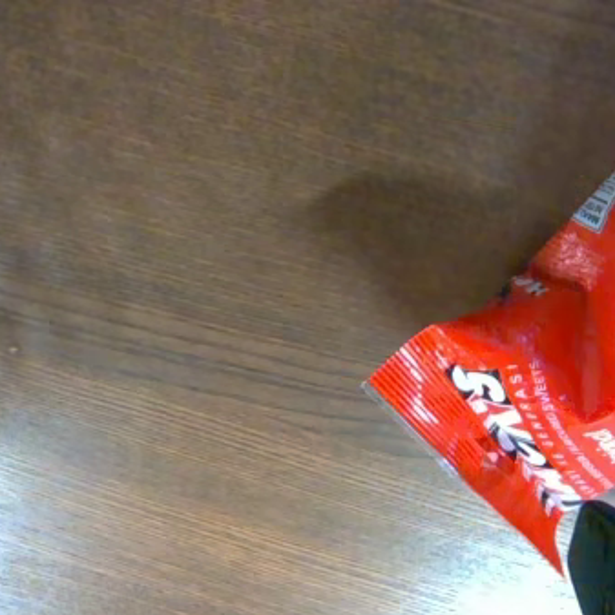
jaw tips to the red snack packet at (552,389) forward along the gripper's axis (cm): 8
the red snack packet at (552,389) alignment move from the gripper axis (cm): right 8 and down 2
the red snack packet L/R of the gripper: right
